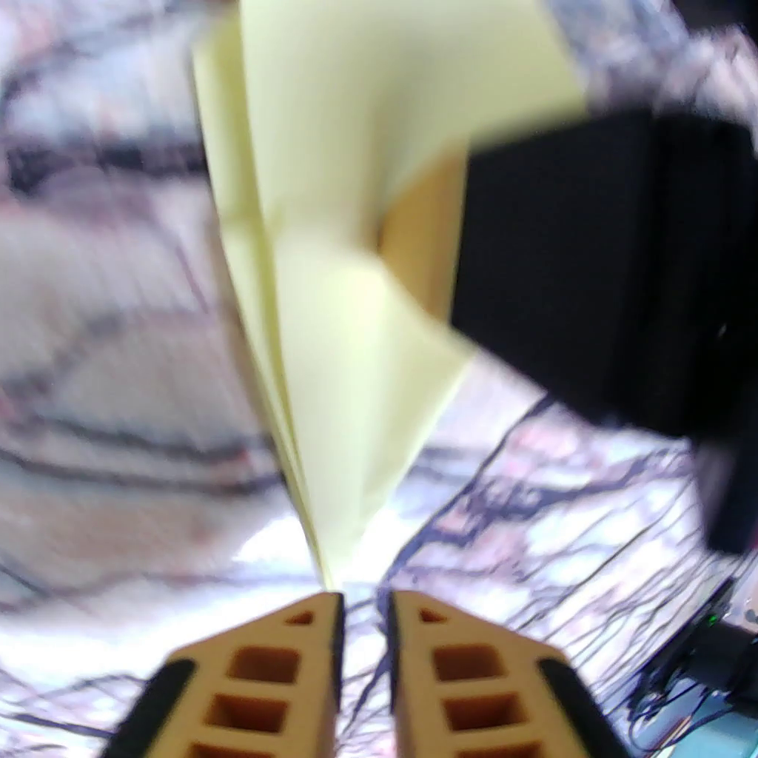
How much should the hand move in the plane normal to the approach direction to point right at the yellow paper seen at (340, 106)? 0.1 cm to the right / 8.9 cm up
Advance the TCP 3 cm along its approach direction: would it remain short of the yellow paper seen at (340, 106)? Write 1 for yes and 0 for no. 1
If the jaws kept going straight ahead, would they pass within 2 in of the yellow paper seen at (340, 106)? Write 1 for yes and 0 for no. 0
